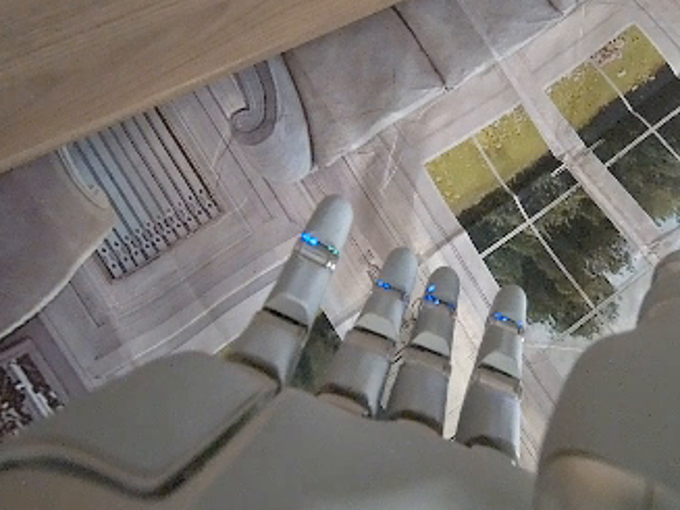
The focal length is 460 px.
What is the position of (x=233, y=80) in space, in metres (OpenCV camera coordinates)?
(-0.115, -0.188, 0.620)

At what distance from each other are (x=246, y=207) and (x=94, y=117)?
16.3 centimetres

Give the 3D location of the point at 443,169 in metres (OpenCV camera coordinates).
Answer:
(0.133, -0.097, 0.575)

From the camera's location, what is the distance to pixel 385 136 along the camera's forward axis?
0.596 meters

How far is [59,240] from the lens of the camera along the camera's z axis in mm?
579

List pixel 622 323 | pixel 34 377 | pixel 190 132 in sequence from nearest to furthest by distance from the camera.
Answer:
pixel 622 323 → pixel 34 377 → pixel 190 132

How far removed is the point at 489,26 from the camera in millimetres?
616

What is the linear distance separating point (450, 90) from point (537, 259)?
229 mm

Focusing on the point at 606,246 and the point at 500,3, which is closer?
the point at 606,246

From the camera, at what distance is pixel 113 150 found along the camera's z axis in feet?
2.003

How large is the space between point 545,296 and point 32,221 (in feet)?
1.860

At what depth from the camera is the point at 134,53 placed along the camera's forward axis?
1.721ft

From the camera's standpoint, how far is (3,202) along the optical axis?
582 mm

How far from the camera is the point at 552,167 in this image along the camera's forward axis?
0.559 meters

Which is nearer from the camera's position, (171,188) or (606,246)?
(606,246)

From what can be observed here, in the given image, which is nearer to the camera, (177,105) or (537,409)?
(537,409)

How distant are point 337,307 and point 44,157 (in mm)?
344

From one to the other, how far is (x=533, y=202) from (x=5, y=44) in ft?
1.694

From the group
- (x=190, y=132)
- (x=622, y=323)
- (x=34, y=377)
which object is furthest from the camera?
(x=190, y=132)

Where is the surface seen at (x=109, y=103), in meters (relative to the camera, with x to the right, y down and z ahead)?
(-0.226, -0.139, 0.563)

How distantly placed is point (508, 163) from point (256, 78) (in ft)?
1.055

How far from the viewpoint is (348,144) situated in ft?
1.967

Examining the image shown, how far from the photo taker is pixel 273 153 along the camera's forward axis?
0.603 m
